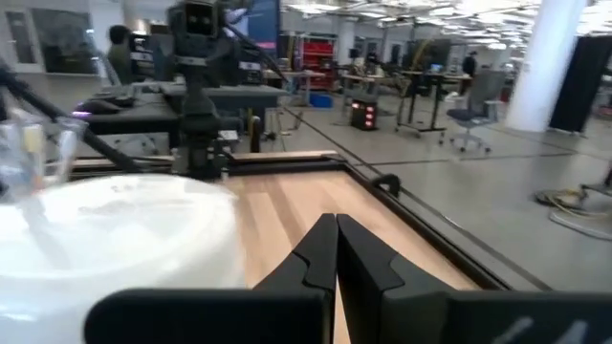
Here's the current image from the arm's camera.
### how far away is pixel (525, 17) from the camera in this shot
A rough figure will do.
~5.1 m.

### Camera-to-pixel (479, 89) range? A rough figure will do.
~4.7 m.

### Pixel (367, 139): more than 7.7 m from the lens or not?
No.

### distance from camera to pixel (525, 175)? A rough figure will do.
~3.7 m.

